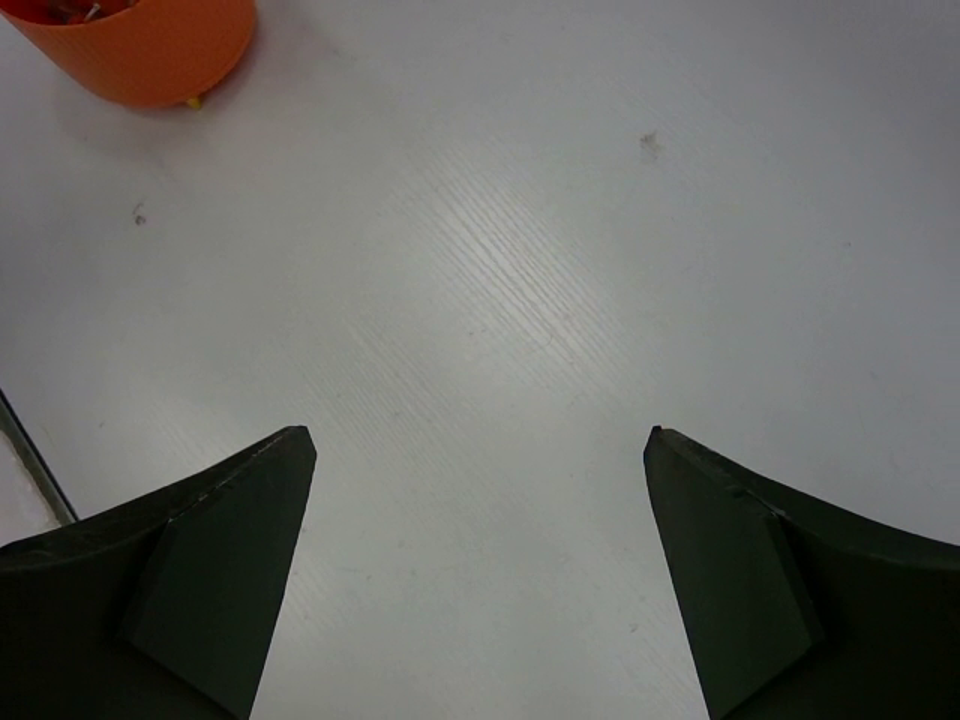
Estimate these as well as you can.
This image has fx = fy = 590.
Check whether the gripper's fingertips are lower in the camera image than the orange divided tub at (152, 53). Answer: Yes.
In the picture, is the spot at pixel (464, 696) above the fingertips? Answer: No.
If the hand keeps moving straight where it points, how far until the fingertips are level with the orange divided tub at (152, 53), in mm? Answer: 299 millimeters in the pointing direction.
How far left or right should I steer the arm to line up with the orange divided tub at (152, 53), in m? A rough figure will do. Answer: Best guess: 0.20 meters to the left.
